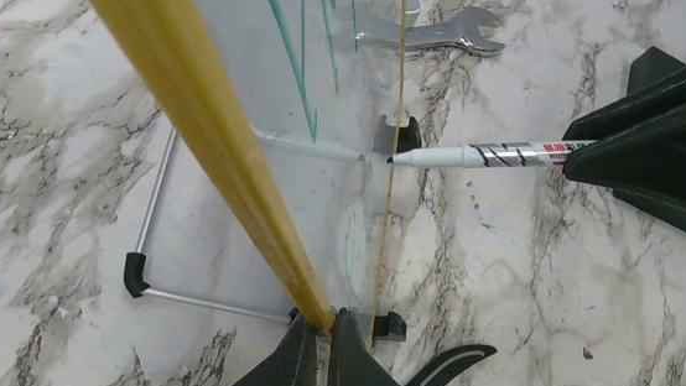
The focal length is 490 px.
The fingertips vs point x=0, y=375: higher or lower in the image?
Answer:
The fingertips are higher in the image.
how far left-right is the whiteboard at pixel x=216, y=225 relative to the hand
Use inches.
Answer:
Around 3.1 in to the left.
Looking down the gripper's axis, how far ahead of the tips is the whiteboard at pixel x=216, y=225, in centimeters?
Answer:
Roughly 13.8 cm.
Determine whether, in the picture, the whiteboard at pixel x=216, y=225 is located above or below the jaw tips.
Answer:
The whiteboard at pixel x=216, y=225 appears above the jaw tips in the picture.
